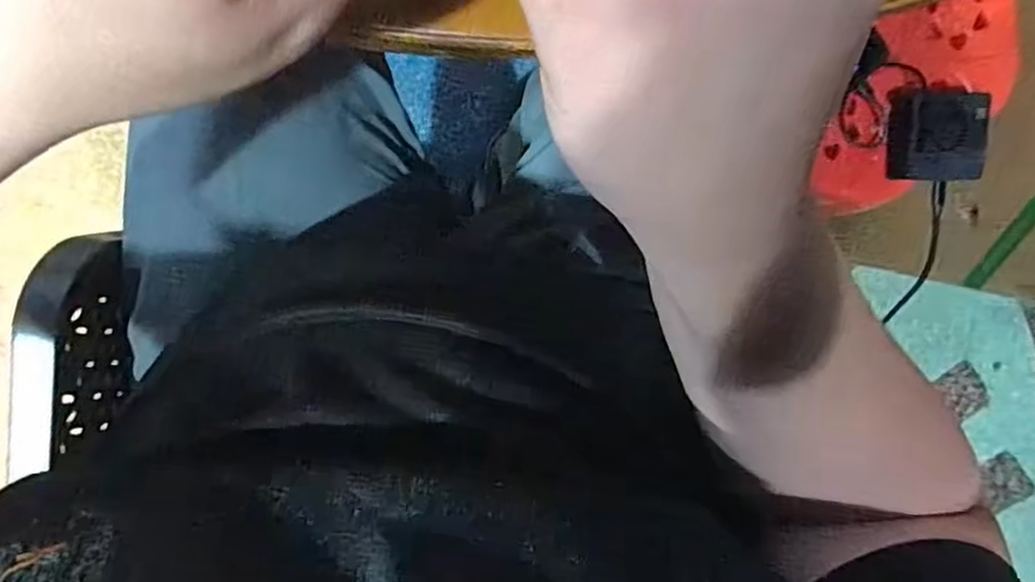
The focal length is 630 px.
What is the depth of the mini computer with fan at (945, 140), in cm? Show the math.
Edge pixels: (886, 134), (988, 134)
Physical size: about 9.1 cm
Apparent size = 988 - 886 = 102 px
Distance from the camera = focal length * physical size / apparent size = 630 * 9.1 / 102 = 56.2 cm
